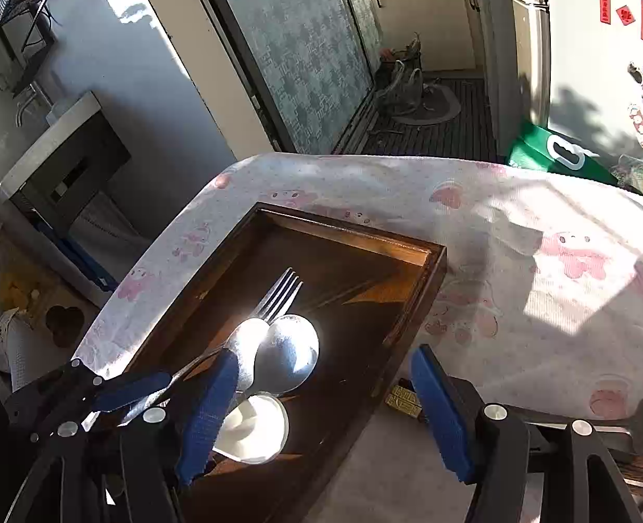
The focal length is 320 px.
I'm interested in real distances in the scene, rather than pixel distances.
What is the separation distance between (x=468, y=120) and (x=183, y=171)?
1283mm

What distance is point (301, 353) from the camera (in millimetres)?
178

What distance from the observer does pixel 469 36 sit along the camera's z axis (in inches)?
53.92

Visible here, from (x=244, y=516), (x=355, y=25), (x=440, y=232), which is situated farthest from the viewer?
(x=355, y=25)

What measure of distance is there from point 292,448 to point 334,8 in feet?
5.035

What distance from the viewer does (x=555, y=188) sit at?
0.749 ft

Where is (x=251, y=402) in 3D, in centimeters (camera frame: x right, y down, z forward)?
(-4.2, 8.5, 17.5)

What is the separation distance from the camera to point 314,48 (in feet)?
3.261

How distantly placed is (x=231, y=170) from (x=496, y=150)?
3.740 ft

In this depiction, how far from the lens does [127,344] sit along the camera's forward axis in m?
0.277

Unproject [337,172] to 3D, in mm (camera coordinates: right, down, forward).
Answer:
(17, -94, 328)

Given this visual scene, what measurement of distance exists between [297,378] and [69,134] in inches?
35.07

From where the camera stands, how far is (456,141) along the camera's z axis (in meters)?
1.238

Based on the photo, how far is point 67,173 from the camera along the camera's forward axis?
0.643 m

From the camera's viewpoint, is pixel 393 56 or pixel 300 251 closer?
pixel 300 251

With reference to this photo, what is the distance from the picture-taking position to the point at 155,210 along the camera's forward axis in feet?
3.374

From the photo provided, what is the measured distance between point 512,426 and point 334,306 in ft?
0.527

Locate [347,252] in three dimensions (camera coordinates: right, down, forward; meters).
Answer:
(0.020, -0.007, 0.246)

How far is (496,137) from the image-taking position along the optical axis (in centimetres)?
107.3

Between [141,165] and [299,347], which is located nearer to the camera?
[299,347]

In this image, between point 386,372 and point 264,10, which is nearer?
point 386,372

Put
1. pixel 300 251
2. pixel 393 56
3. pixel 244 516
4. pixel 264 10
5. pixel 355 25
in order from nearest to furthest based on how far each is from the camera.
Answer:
pixel 244 516
pixel 300 251
pixel 264 10
pixel 355 25
pixel 393 56

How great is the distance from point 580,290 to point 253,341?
22.5 cm
